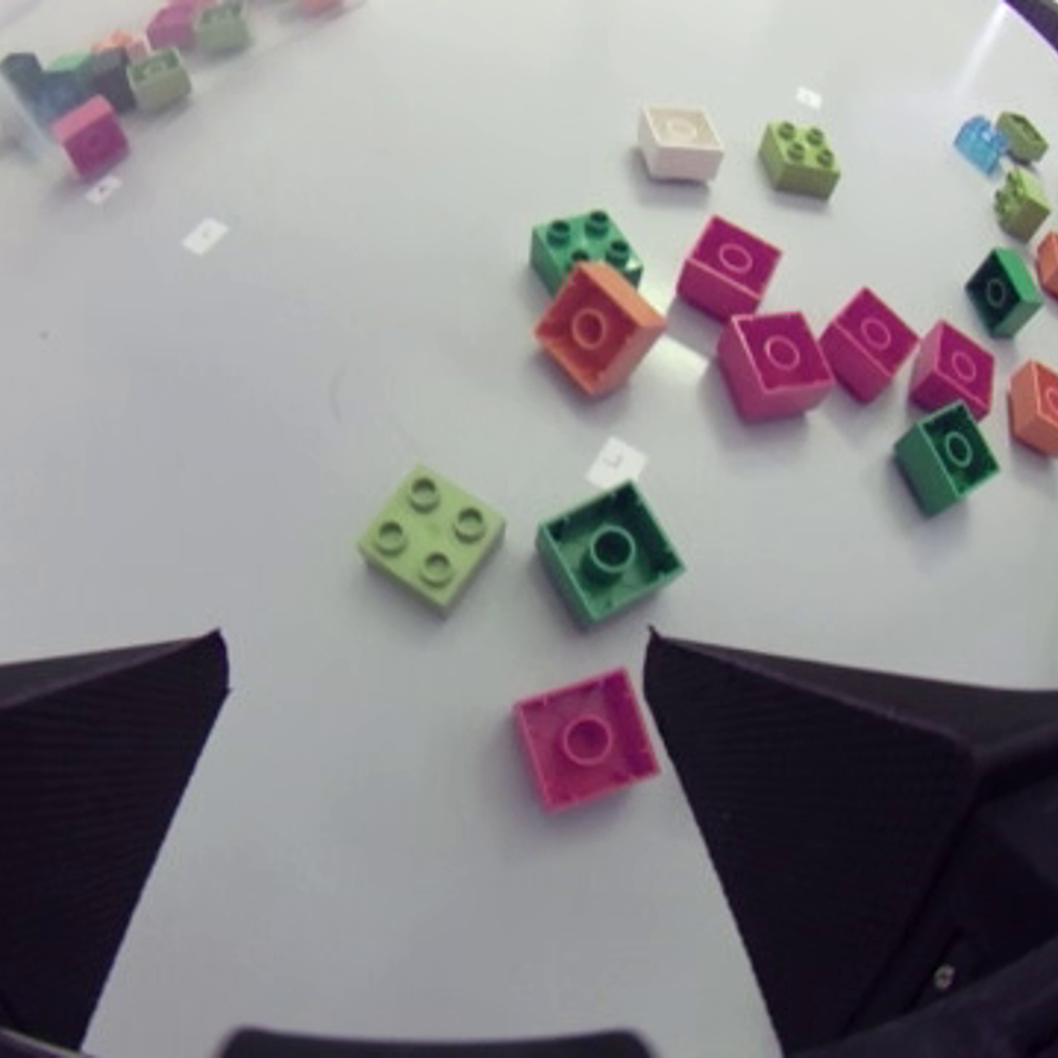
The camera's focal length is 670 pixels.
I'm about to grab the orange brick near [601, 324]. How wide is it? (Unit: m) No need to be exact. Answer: about 0.04 meters
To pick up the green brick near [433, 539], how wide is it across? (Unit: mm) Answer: about 33 millimeters
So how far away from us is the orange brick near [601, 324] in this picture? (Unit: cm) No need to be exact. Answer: about 22 centimeters
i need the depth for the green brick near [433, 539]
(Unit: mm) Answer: about 188 millimeters
